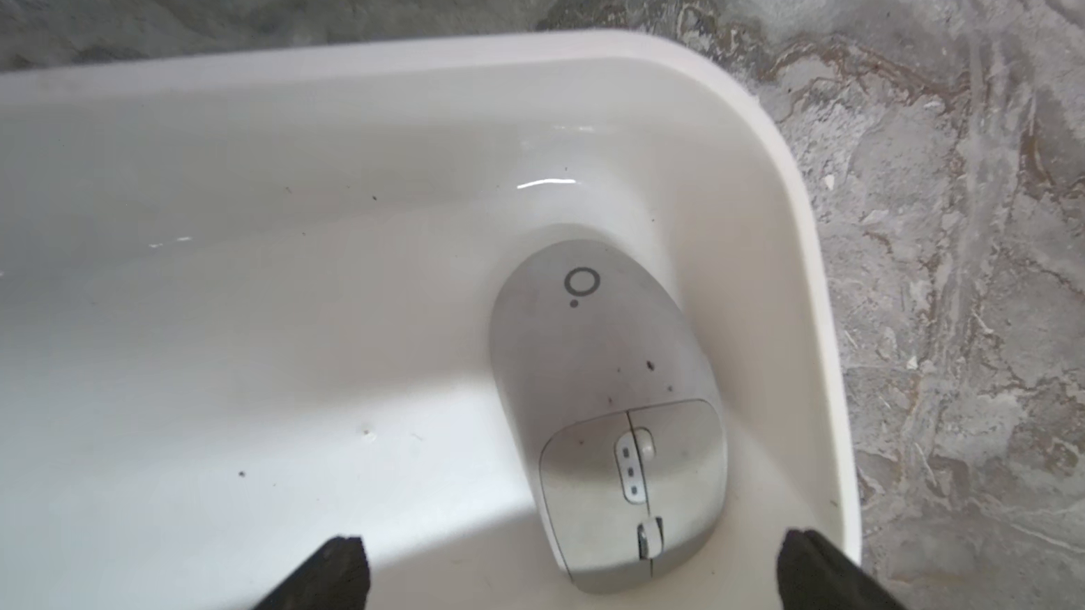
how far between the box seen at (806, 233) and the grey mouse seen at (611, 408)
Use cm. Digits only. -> 6.4
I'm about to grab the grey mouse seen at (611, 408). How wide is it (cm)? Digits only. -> 6.1
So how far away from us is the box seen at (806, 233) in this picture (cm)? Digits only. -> 11.0
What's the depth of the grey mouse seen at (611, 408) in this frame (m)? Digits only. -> 0.128
